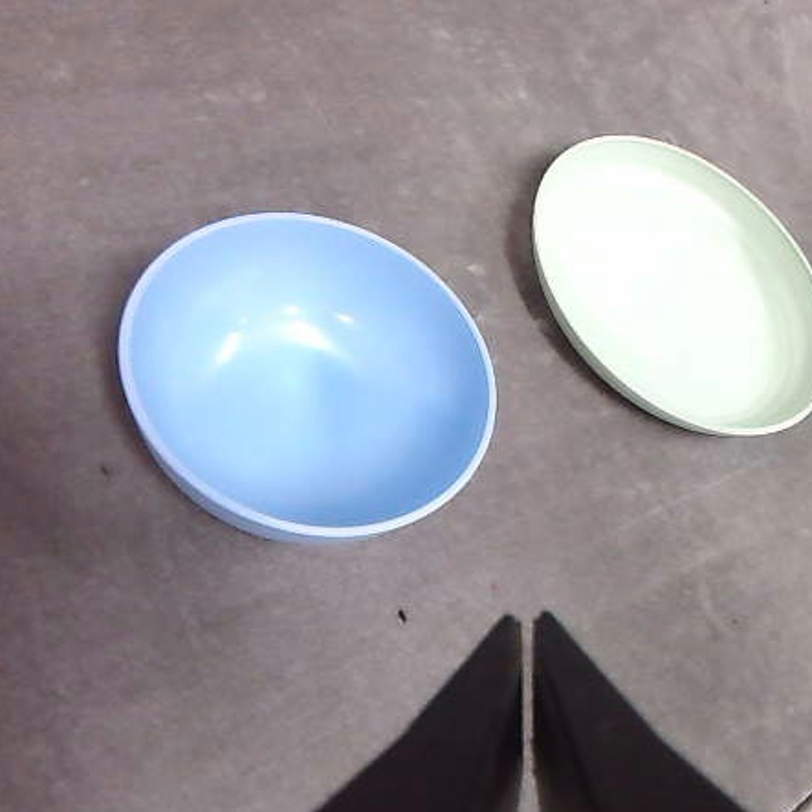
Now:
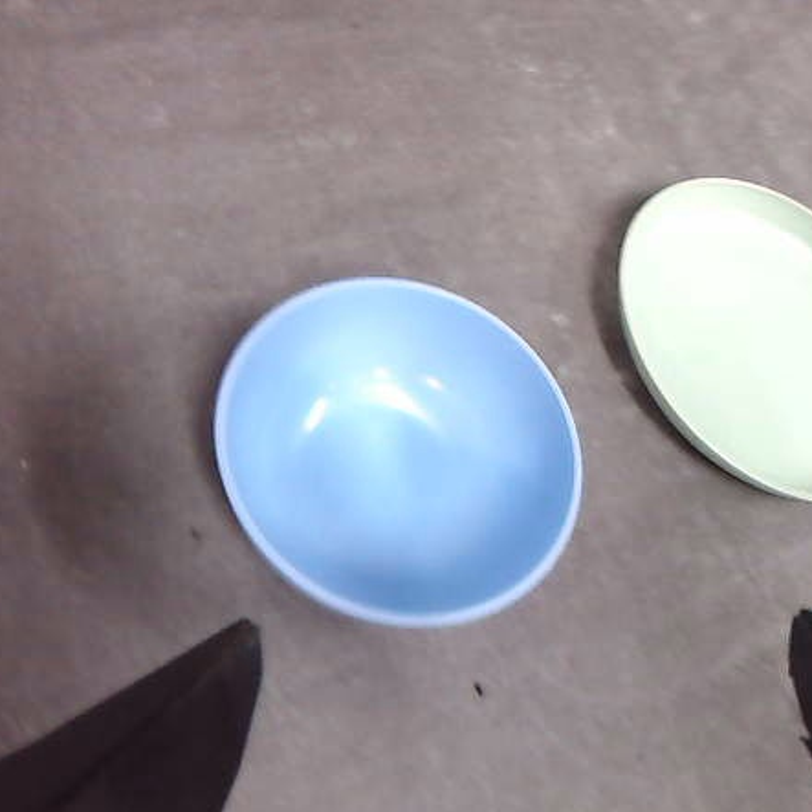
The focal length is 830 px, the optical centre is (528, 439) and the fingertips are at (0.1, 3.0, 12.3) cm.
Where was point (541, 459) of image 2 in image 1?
[455, 388]
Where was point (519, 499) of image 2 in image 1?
[435, 427]
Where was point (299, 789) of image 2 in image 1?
[220, 713]
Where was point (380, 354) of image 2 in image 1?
[290, 291]
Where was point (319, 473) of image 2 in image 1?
[230, 403]
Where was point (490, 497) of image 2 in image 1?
[407, 429]
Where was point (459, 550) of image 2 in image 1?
[376, 475]
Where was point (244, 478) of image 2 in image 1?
[153, 405]
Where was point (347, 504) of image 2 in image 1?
[259, 432]
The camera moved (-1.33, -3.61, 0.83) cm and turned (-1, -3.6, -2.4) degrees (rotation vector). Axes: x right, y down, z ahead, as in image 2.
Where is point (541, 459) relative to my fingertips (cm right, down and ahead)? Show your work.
Match in image 1: (455, 388)
Lens distortion: small
With the camera's turn undone = (455, 388) rotated by (1, 3.6, 2.4) degrees = (510, 372)
Disparity in y = 372 − 459 = -87 px
Pixels from centre = 372 − 439 = -67 px
Depth = (focal length × move down − pixels from centre × move ahead) ÷ disparity = (830 × (-3.61) − (-67) × 0.83) ÷ (-87) = (-2996.3 − (-55.61)) ÷ (-87) = -2940.69 ÷ (-87) = 33.8 cm
Right of the camera = (x − centre x) × depth ÷ focal length = (541 − 528) × 33.8 ÷ 830 = 0.5 cm
Down from the camera = (y − centre y) × depth ÷ focal length = (459 − 439) × 33.8 ÷ 830 = 0.8 cm
From the fingertips = (right, down, depth) − fingertips = (0.5, 0.8, 33.8) − (0.1, 3.0, 12.3) = (0.4, -2.2, 21.5) cm
Would the fingertips close on that exact spot? no
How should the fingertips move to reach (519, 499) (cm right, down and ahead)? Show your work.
Match in image 1: (435, 427)
Lens distortion: small
With the camera's turn undone = (435, 427) rotated by (1, 3.6, 2.4) degrees = (488, 410)
Disparity in y = 410 − 499 = -89 px
Pixels from centre = 410 − 439 = -29 px
Depth = (focal length × move down − pixels from centre × move ahead) ÷ disparity = (830 × (-3.61) − (-29) × 0.83) ÷ (-89) = (-2996.3 − (-24.07)) ÷ (-89) = -2972.23 ÷ (-89) = 33.4 cm
Right of the camera = (x − centre x) × depth ÷ focal length = (519 − 528) × 33.4 ÷ 830 = -0.4 cm
Down from the camera = (y − centre y) × depth ÷ focal length = (499 − 439) × 33.4 ÷ 830 = 2.4 cm
From the fingertips = (right, down, depth) − fingertips = (-0.4, 2.4, 33.4) − (0.1, 3.0, 12.3) = (-0.5, -0.6, 21.1) cm
Would the fingertips close on that exact spot? no
